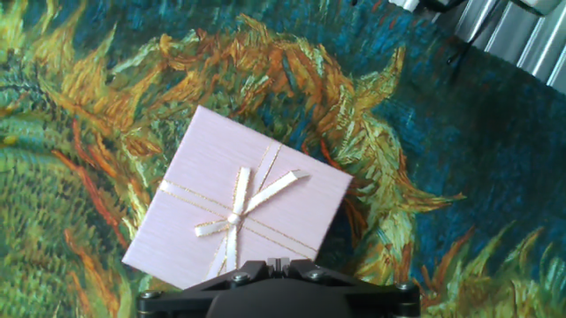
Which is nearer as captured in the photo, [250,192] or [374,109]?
[250,192]

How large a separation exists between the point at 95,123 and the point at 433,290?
0.398 m

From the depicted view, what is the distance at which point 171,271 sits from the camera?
1.113 ft

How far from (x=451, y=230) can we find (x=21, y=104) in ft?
1.542

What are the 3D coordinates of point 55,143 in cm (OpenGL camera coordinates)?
(-23.6, 1.2, -41.2)

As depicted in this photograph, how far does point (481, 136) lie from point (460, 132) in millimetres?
24

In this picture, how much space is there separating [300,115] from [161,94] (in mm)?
148

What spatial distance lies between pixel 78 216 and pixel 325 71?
300mm

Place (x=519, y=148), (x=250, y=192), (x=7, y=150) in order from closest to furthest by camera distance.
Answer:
(x=250, y=192) < (x=7, y=150) < (x=519, y=148)

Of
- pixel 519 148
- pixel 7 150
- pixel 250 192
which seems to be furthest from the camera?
pixel 519 148

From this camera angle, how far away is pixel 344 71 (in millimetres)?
432

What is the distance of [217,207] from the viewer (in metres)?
0.341

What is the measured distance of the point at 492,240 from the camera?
43.5cm

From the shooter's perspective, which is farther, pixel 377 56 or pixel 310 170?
pixel 377 56

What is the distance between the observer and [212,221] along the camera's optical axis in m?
0.341

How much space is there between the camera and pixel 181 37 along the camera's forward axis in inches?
16.69

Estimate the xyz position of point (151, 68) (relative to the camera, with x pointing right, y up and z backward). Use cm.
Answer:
(-14.1, 9.2, -42.2)

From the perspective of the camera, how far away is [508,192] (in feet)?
1.436

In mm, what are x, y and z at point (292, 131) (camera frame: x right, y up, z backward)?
(7, 26, -426)

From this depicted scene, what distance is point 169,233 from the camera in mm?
340

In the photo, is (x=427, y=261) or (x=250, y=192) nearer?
(x=250, y=192)

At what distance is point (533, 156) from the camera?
17.32 inches

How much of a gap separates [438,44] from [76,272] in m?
0.452
